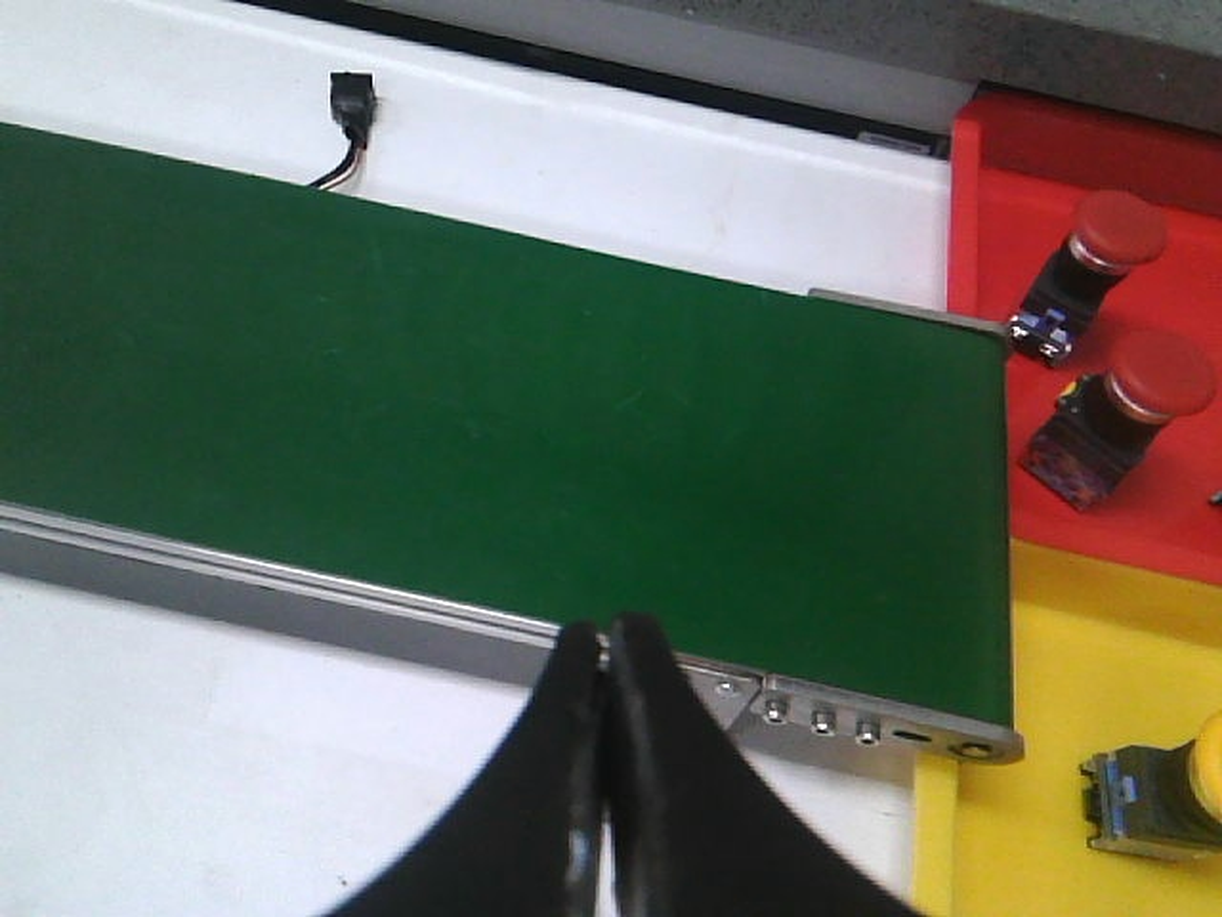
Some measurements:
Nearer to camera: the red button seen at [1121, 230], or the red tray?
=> the red button
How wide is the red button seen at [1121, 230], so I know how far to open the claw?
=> approx. 1.4 inches
